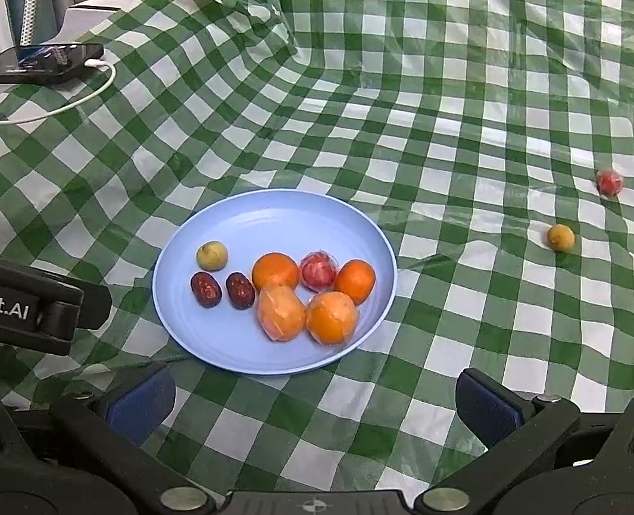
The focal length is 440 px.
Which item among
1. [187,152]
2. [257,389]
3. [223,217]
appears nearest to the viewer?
[257,389]

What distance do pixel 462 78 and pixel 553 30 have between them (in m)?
0.162

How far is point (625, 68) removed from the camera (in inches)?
19.29

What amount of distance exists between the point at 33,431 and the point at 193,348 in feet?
0.801

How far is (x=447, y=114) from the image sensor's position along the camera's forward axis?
566 millimetres

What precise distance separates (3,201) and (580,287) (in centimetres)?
50.0

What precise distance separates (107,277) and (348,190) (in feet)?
0.848

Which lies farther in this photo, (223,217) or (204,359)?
(223,217)

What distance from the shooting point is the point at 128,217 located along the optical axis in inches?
15.98

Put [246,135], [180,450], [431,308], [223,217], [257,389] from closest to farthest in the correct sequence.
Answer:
[180,450], [257,389], [431,308], [223,217], [246,135]

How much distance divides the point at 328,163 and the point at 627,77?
0.465 m

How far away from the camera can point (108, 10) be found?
46.3cm

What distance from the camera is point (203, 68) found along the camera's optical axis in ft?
1.709

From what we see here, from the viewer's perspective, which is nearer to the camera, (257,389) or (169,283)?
(257,389)

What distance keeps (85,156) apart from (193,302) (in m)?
0.174

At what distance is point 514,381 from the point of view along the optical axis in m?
0.297

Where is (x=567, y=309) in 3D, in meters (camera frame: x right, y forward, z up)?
(0.218, 0.344, -0.045)

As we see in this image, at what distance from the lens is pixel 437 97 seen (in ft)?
1.920

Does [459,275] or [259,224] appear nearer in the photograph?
[459,275]

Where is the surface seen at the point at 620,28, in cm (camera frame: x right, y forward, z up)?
(44.0, 47.2, 33.6)

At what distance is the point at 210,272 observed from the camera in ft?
1.257

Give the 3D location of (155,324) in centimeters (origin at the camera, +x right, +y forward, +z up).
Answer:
(-12.8, 33.5, -5.3)

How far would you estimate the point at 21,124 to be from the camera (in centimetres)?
32.8
